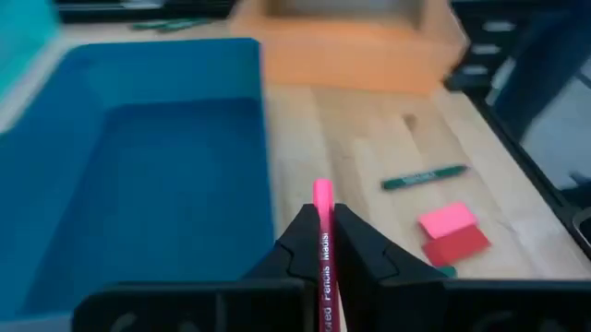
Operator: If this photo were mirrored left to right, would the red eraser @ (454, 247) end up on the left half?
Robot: Yes
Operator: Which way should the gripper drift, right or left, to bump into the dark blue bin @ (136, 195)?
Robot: Left
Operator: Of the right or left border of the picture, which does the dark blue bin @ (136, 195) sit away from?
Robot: Right
